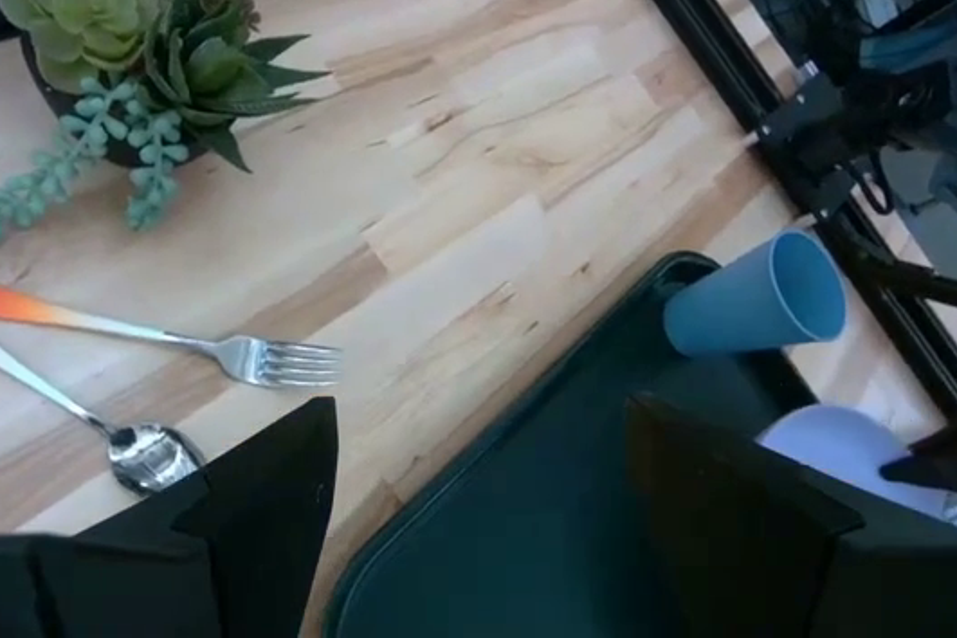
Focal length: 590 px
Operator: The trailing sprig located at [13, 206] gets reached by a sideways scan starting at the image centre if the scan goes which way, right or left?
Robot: Left.
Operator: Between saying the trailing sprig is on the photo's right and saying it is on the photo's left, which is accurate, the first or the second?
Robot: The second.
